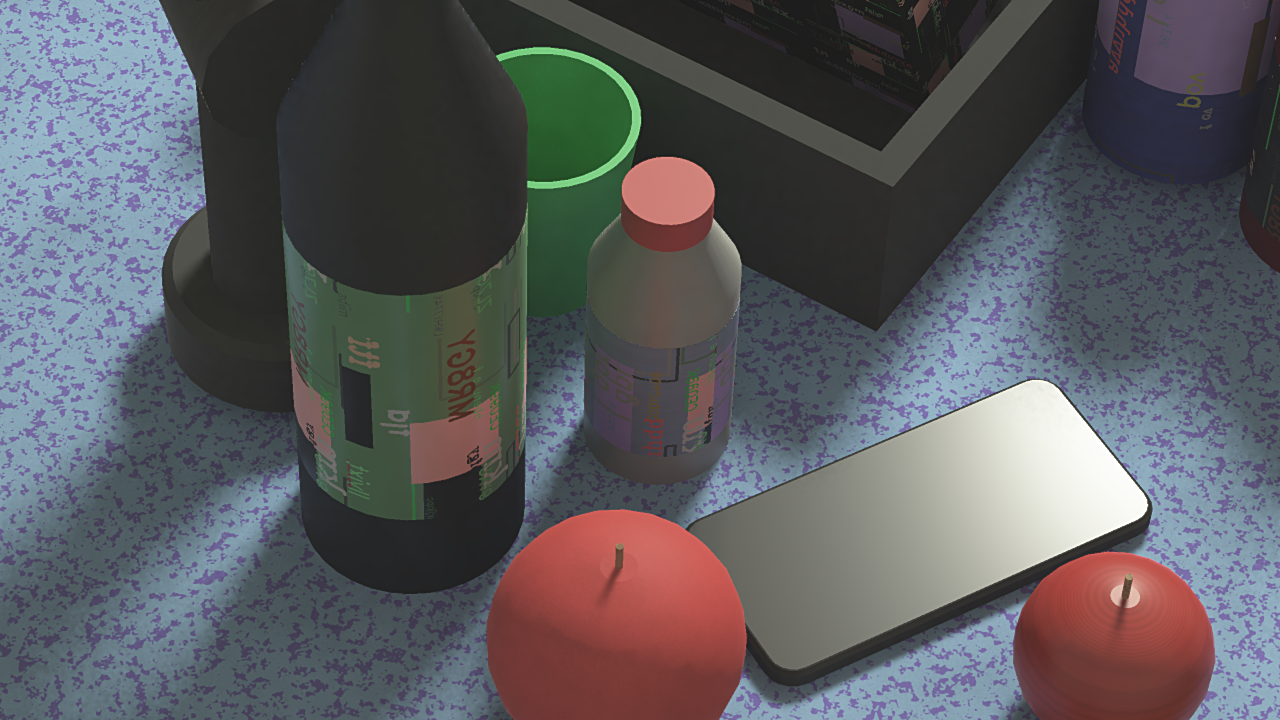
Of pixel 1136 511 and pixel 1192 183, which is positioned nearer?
pixel 1136 511

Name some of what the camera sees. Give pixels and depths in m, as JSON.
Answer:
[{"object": "phone", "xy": [921, 529], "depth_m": 1.277}]

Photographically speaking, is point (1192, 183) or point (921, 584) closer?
point (921, 584)

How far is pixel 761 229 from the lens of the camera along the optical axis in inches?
52.94

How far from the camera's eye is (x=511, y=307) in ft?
3.89

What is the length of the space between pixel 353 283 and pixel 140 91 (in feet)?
0.95

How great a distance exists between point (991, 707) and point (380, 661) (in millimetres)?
201

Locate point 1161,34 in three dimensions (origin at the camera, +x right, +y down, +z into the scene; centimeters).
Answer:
(18.4, -11.5, 133.6)

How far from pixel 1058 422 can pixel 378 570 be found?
242mm

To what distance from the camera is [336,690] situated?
1238 millimetres

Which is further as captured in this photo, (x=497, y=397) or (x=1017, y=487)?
(x=1017, y=487)

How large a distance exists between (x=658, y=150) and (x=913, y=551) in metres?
0.18

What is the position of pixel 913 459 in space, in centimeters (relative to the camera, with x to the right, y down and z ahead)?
(9.4, 3.4, 129.7)

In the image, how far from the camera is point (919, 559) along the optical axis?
1.27 meters

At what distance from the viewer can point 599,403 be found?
1280 millimetres

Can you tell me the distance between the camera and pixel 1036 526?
4.197 feet

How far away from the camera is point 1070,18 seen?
1.38 meters

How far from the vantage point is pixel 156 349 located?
4.365ft
